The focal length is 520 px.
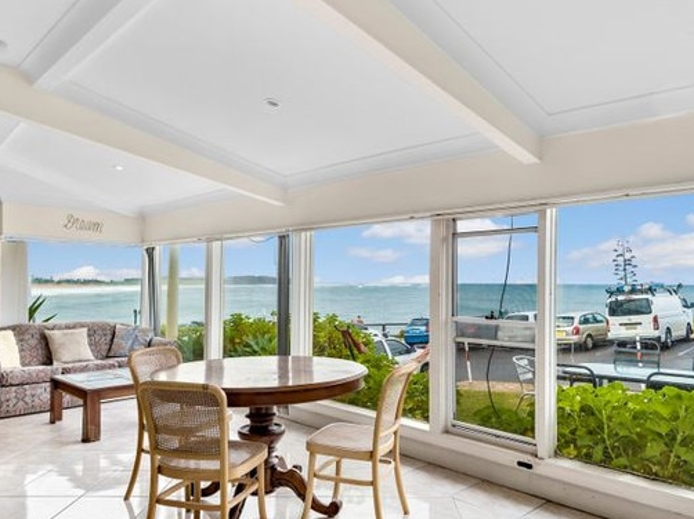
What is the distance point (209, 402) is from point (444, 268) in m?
2.20

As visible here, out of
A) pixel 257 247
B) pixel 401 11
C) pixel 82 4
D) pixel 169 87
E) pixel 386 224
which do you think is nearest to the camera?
pixel 401 11

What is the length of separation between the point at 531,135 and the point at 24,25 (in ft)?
9.63

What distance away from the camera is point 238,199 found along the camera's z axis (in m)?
5.69

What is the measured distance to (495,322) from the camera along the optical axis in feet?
12.1

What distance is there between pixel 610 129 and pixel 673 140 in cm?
34

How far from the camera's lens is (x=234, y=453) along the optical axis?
266cm

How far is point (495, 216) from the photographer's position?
3647mm

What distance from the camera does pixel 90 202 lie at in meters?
6.78

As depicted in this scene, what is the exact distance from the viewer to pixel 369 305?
4.95 meters

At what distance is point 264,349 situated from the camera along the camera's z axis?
580cm

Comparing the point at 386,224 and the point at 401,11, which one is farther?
the point at 386,224

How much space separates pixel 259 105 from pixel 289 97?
285mm

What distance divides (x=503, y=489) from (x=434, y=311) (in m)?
1.35

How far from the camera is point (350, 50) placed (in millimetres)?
2733

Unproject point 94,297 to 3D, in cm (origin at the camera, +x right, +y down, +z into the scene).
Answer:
(-358, 55, 747)

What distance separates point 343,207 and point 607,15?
2702 mm

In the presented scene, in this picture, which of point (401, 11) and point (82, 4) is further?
point (82, 4)

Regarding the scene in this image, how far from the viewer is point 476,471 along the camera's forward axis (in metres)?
3.57

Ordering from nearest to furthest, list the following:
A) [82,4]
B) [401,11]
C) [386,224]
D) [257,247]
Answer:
1. [401,11]
2. [82,4]
3. [386,224]
4. [257,247]

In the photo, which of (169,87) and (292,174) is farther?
(292,174)

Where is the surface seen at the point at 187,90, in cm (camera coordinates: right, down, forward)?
(-103, -109, 343)

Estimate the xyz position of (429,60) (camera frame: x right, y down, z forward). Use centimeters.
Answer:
(38, -92, 243)
